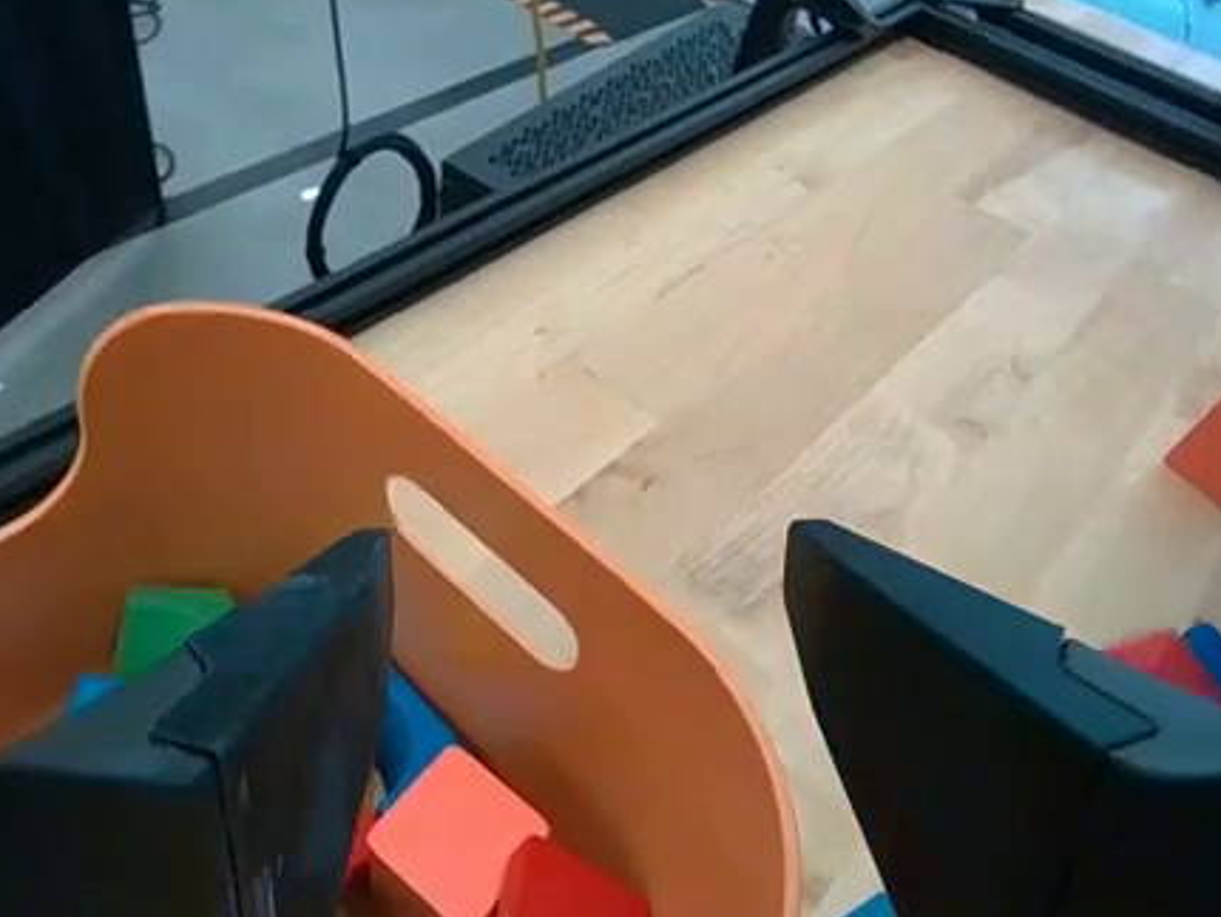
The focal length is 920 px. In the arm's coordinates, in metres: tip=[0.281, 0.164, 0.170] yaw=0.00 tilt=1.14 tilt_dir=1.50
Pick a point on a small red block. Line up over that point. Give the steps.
Small red block: pixel (535, 881)
Spot straight below the gripper: (471, 896)
Gap right in the picture ≈ 0.012 m
Gap up in the picture ≈ 0.001 m
Picture right, in the arm's axes = (cos(yaw), sin(yaw)) = (cos(0.00), sin(0.00)) = (1.000, 0.000)
Picture up, in the arm's axes = (-sin(yaw), cos(yaw)) = (0.000, 1.000)
Move = gap right × picture right + gap up × picture up = 0.012 × (1.000, 0.000) + 0.001 × (0.000, 1.000) = (0.012, 0.001) m
Goal = tip + move = (0.281, 0.164) + (0.012, 0.001) = (0.293, 0.165) m
Distance to move = √(0.012² + 0.001²) = 0.012 m
Lined up before the move (within 0.02 m)? 0.012 < 0.02, so yes
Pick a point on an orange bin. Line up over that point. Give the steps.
Orange bin: pixel (251, 435)
Spot straight below the gripper: (471, 896)
Gap right in the picture ≈ -0.060 m
Gap up in the picture ≈ 0.097 m
Picture right, in the arm's axes = (cos(yaw), sin(yaw)) = (cos(0.00), sin(0.00)) = (1.000, 0.000)
Picture up, in the arm's axes = (-sin(yaw), cos(yaw)) = (0.000, 1.000)
Move = gap right × picture right + gap up × picture up = -0.060 × (1.000, 0.000) + 0.097 × (0.000, 1.000) = (-0.060, 0.097) m
Goal = tip + move = (0.281, 0.164) + (-0.060, 0.097) = (0.221, 0.261) m
Distance to move = √((-0.060)² + 0.097²) = 0.114 m
Lined up before the move (within 0.02 m)? 0.114 ≥ 0.02, so no
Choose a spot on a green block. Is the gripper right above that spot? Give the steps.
Green block: pixel (168, 611)
Spot straight below the gripper: (471, 896)
Gap right in the picture ≈ -0.080 m
Gap up in the picture ≈ 0.074 m
Picture right, in the arm's axes = (cos(yaw), sin(yaw)) = (cos(0.00), sin(0.00)) = (1.000, 0.000)
Picture up, in the arm's axes = (-sin(yaw), cos(yaw)) = (0.000, 1.000)
Move = gap right × picture right + gap up × picture up = -0.080 × (1.000, 0.000) + 0.074 × (0.000, 1.000) = (-0.080, 0.074) m
Goal = tip + move = (0.281, 0.164) + (-0.080, 0.074) = (0.201, 0.238) m
Distance to move = √((-0.080)² + 0.074²) = 0.109 m
Lined up (within 0.02 m)? 0.109 ≥ 0.02, so no
